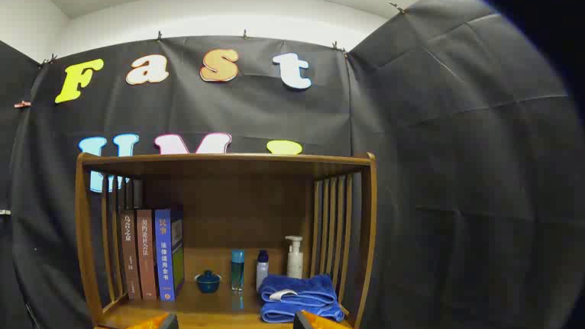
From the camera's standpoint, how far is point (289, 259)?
668mm

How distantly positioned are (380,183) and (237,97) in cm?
81.6

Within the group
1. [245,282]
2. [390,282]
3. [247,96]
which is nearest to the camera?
[245,282]

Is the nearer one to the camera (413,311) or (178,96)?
(413,311)

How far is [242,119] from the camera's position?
3.744 feet

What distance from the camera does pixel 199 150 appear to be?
1057mm

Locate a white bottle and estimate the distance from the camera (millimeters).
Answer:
[263, 269], 628 millimeters

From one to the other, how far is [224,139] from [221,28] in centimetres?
85.8

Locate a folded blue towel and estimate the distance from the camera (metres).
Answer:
(298, 298), 0.456 metres

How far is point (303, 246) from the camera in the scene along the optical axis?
2.518 feet

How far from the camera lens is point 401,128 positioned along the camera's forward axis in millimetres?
1068

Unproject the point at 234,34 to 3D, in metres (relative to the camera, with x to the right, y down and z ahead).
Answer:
(-0.277, -0.905, 1.273)

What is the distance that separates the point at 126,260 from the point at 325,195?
57.6 centimetres

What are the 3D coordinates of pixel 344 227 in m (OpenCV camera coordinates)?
(0.134, 0.172, 0.592)

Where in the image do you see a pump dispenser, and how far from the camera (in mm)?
(293, 256), 663 mm

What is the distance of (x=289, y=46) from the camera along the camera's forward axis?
4.345 feet

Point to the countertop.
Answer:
(209, 320)

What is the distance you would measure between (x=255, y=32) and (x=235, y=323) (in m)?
1.592

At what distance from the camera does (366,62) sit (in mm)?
1288

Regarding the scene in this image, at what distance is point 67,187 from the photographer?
33.22 inches

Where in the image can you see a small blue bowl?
(208, 281)

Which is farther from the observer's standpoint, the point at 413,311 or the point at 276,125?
the point at 276,125
